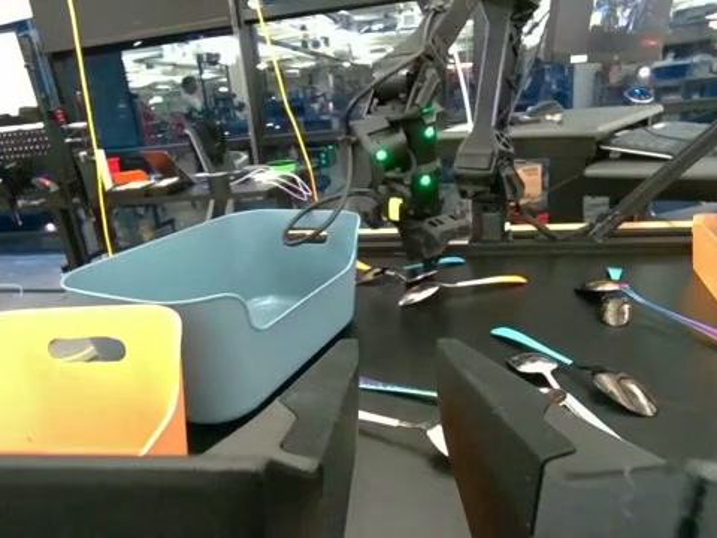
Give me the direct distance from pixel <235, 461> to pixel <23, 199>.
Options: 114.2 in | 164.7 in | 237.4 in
114.2 in
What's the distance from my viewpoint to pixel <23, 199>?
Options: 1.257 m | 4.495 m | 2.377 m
2.377 m
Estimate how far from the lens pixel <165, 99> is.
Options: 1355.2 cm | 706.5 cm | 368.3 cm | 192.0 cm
368.3 cm
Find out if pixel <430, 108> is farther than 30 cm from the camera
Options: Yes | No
Yes
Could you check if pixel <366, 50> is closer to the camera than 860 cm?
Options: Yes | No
Yes
